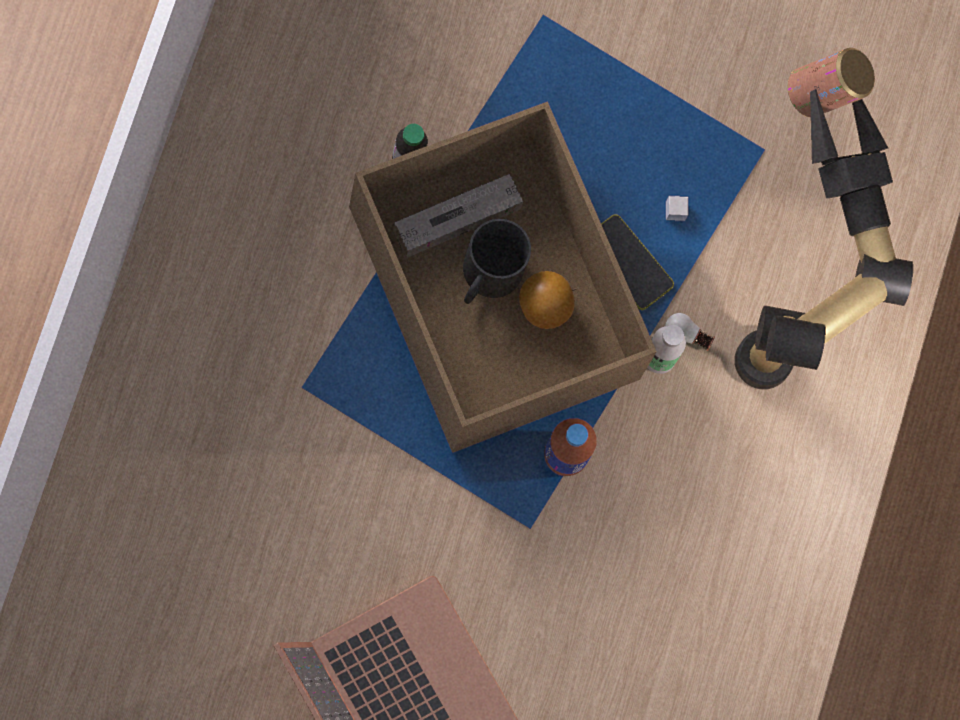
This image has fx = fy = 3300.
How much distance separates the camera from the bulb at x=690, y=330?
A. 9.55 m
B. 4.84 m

B

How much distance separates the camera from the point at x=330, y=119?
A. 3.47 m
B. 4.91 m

B

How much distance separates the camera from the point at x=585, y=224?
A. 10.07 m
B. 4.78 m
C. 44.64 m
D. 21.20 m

B

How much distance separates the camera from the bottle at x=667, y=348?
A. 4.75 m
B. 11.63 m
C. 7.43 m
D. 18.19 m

A

